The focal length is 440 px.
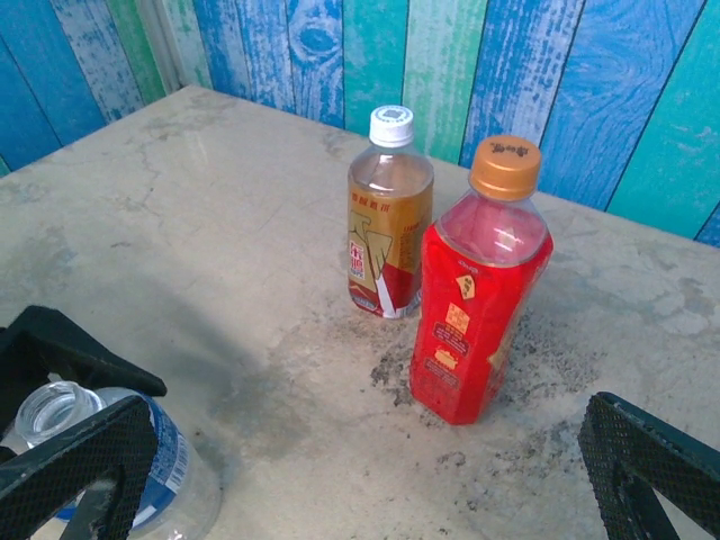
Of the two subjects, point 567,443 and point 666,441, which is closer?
point 666,441

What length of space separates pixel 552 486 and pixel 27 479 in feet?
1.07

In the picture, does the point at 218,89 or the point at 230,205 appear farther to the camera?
the point at 218,89

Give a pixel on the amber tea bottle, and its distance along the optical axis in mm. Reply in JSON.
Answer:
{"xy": [388, 225], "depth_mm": 328}

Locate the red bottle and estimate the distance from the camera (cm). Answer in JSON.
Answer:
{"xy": [478, 293], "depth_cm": 23.4}

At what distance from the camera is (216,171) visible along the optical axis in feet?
1.92

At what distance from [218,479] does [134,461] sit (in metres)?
0.26

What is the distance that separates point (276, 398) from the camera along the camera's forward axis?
35.6 centimetres

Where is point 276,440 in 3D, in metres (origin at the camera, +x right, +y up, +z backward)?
(-0.063, -0.131, -0.332)

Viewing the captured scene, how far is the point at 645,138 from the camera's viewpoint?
1.497 ft

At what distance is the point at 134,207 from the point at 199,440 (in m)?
0.33

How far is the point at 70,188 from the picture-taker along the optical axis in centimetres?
56.8

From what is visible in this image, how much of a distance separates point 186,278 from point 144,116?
15.51 inches

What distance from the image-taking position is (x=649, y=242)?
0.47 meters

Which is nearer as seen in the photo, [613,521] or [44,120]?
[613,521]

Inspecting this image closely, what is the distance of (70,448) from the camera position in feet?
0.23

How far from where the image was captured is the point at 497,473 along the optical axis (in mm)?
311

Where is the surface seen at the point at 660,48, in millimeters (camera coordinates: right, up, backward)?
(279, 203, -405)

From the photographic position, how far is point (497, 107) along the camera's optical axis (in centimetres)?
52.4
